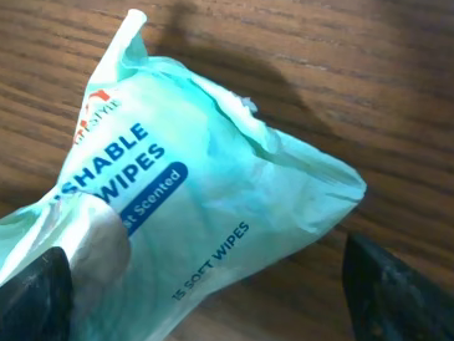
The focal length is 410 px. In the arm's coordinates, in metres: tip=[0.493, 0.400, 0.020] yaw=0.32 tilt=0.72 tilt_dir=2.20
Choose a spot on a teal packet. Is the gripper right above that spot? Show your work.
Teal packet: pixel (194, 194)
Spot straight below the gripper: (197, 279)
Offset right in the image ≈ 0.003 m
Offset up in the image ≈ 0.019 m
Image right, in the arm's axes = (cos(yaw), sin(yaw)) = (cos(0.32), sin(0.32)) = (0.949, 0.315)
Image up, in the arm's axes = (-sin(yaw), cos(yaw)) = (-0.315, 0.949)
Move = offset right × image right + offset up × image up = 0.003 × (0.949, 0.315) + 0.019 × (-0.315, 0.949) = (-0.003, 0.019) m
Goal = tip + move = (0.493, 0.400) + (-0.003, 0.019) = (0.490, 0.419) m
Distance to move = √((-0.003)² + 0.019²) = 0.019 m
Lined up (within 0.02 m)? 0.019 < 0.02, so yes
